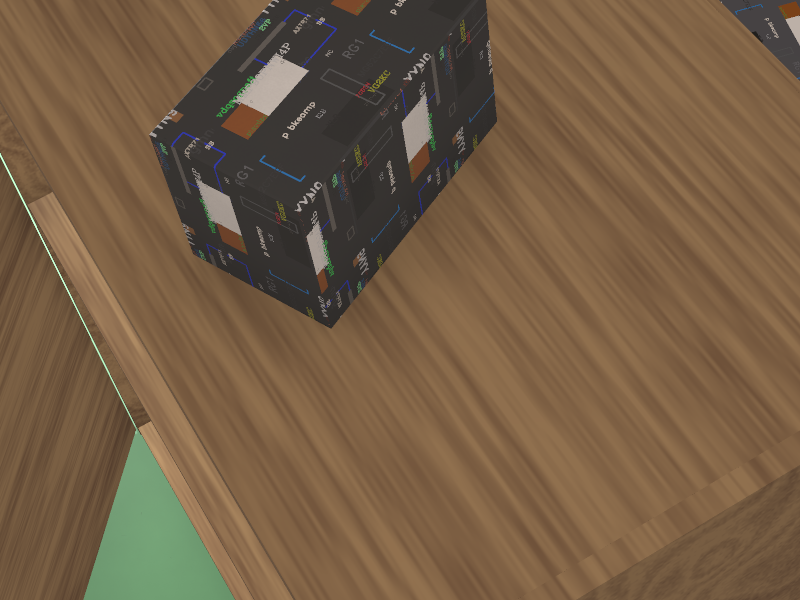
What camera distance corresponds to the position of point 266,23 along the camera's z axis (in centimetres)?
60.7

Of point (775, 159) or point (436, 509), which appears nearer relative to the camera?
point (436, 509)

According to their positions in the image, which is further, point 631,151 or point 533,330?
point 631,151

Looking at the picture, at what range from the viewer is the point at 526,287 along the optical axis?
0.622 m

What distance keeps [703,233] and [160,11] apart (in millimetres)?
259

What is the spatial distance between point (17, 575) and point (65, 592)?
0.092 m

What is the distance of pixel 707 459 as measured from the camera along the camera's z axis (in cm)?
57.5

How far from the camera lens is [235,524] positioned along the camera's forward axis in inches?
35.80

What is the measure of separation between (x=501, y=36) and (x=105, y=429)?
2.094ft

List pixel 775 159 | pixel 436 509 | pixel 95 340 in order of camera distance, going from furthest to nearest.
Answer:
pixel 95 340 → pixel 775 159 → pixel 436 509

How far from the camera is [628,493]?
22.48 inches

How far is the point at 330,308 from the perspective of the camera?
61.2 centimetres

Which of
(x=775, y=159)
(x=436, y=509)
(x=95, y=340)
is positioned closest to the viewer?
(x=436, y=509)

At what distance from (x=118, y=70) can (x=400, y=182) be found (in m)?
0.160

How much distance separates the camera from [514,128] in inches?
26.16

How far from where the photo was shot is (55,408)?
1138 mm

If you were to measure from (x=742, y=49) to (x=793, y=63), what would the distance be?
6.558 feet

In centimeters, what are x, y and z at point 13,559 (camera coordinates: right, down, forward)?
(-25.6, 17.2, 109.4)

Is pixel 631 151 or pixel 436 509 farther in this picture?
pixel 631 151

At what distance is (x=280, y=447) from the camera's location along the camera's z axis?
596 millimetres

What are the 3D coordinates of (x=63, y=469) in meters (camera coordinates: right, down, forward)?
(-0.237, 0.119, 1.163)

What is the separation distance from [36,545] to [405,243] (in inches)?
22.91

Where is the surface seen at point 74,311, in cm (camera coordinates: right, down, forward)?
(-22.7, 0.8, 115.4)
